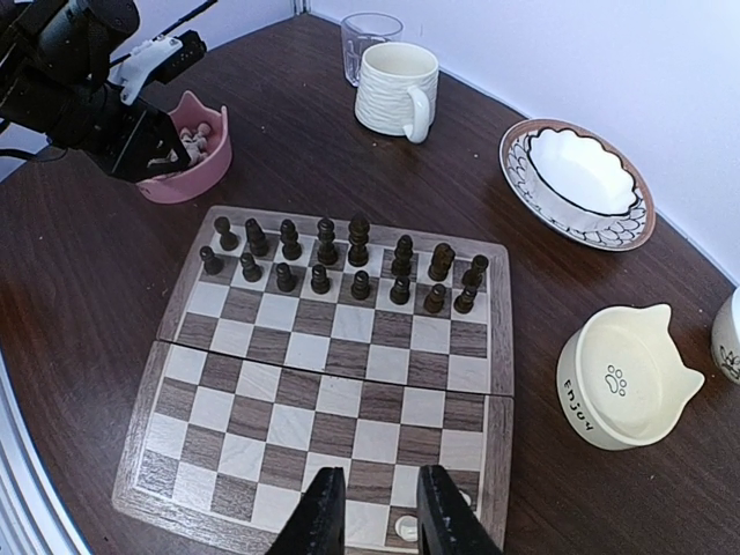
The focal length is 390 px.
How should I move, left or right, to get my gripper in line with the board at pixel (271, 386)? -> Left
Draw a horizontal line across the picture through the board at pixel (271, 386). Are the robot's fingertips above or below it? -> Below
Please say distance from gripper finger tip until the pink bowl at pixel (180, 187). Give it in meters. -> ~0.377m
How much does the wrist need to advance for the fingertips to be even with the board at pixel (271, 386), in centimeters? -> ~15.4cm
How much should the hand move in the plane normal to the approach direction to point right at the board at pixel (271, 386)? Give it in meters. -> 0.079m left, 0.098m down
